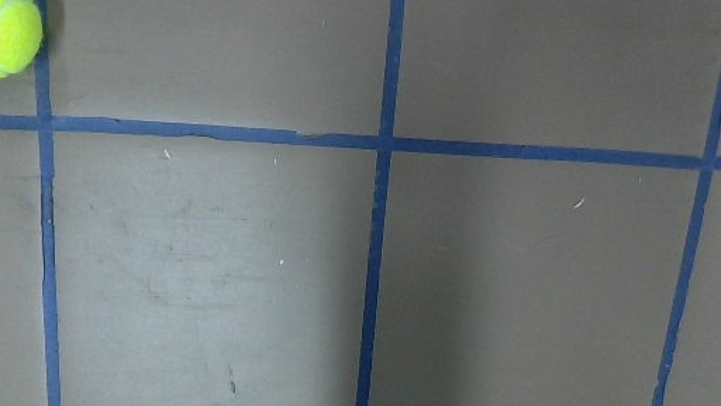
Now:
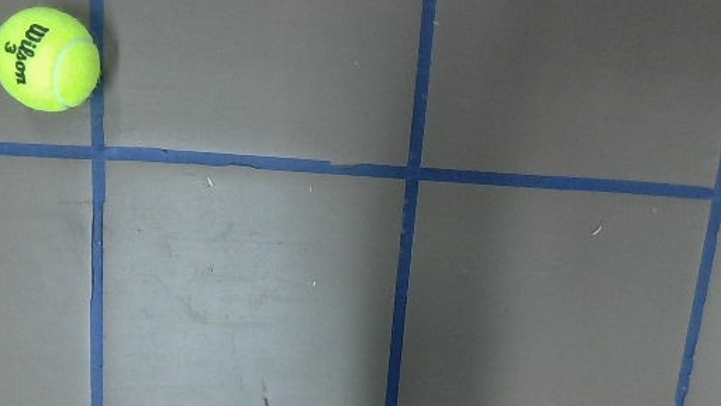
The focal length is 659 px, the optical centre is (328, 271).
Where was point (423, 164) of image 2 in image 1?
[395, 133]
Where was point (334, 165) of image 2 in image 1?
[300, 135]
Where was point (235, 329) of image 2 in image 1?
[199, 310]
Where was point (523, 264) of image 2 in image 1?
[501, 239]
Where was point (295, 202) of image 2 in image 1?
[259, 175]
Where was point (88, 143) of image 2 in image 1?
[33, 112]
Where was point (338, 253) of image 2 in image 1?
[306, 229]
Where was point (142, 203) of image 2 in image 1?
[95, 178]
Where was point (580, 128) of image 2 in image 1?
[563, 94]
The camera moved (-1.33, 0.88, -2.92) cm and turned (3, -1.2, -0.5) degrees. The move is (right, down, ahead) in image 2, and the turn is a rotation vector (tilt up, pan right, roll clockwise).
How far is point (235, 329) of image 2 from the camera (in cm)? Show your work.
Same point in image 1: (199, 310)
Lens distortion: small
With the camera's turn undone = (199, 310) rotated by (-3, 1.2, 0.5) degrees = (212, 343)
Shift in x = 212 − 235 = -23 px
Pixels from centre = 212 − 328 = -116 px
Depth = (focal length × move right − pixels from centre × move ahead) ÷ shift = (659 × (-1.33) − (-116) × (-2.92)) ÷ (-23) = (-876.47 − 338.72) ÷ (-23) = -1215.19 ÷ (-23) = 52.8 cm
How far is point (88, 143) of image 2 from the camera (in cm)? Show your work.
Same point in image 1: (33, 112)
Lens distortion: small
With the camera's turn undone = (33, 112) rotated by (-3, 1.2, 0.5) degrees = (54, 147)
Shift in x = 54 − 88 = -34 px
Pixels from centre = 54 − 328 = -274 px
Depth = (focal length × move right − pixels from centre × move ahead) ÷ shift = (659 × (-1.33) − (-274) × (-2.92)) ÷ (-34) = (-876.47 − 800.08) ÷ (-34) = -1676.55 ÷ (-34) = 49.3 cm
